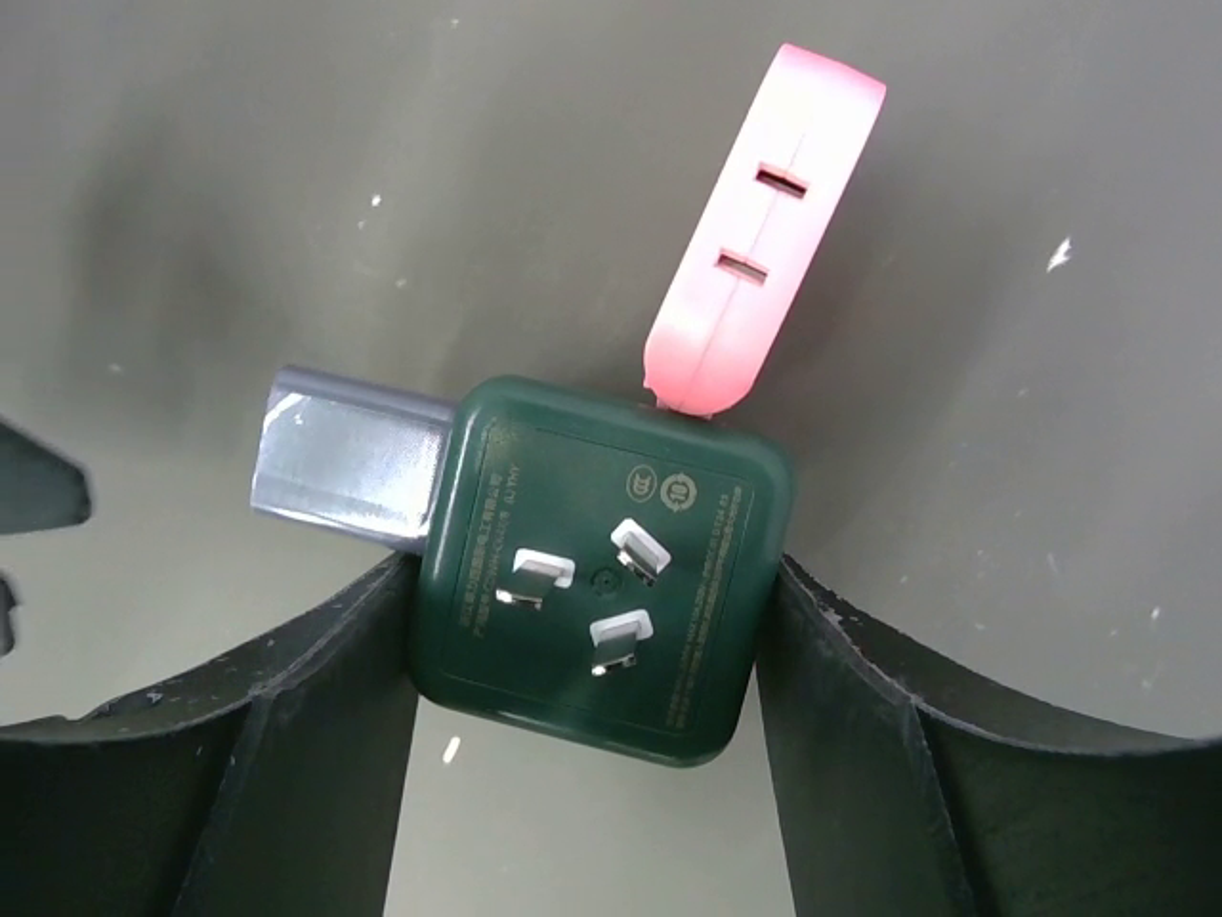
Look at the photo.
In reality, the dark green socket cube at (x=548, y=467) is 5 cm wide.
The range from the camera to the pink socket strip at (x=812, y=115) is 11 cm.
